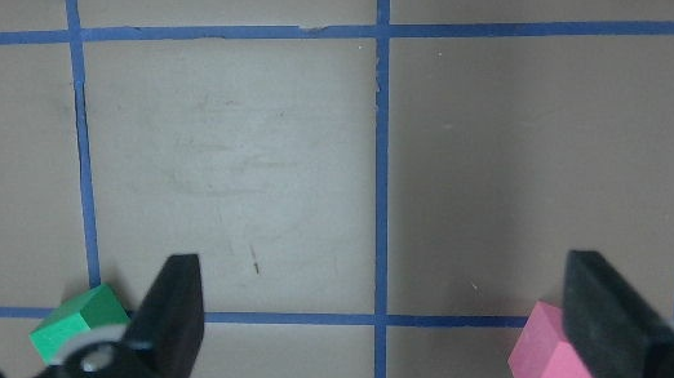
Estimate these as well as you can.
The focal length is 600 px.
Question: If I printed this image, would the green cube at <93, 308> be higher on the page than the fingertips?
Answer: no

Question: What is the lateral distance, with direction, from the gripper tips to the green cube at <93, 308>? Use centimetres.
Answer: left 21.4 cm

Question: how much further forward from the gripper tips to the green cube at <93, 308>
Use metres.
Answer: 0.290 m

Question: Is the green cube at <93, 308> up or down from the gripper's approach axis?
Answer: down

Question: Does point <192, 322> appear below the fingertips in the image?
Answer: yes

